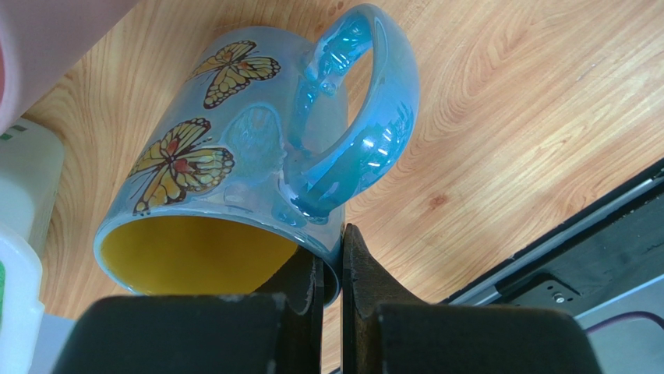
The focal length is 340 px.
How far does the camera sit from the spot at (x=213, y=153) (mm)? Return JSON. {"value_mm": 98}
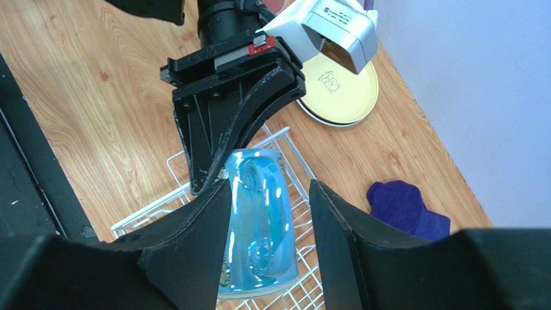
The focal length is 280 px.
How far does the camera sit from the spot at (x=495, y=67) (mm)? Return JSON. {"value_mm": 503}
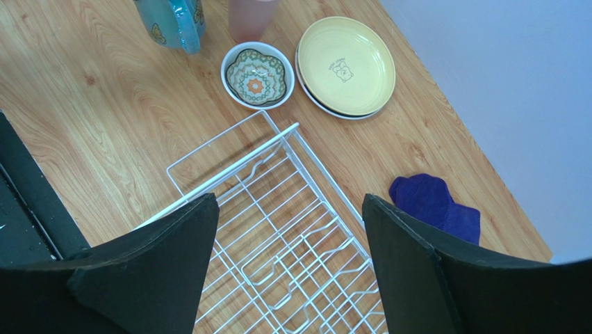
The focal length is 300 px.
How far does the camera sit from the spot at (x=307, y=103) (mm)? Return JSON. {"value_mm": 552}
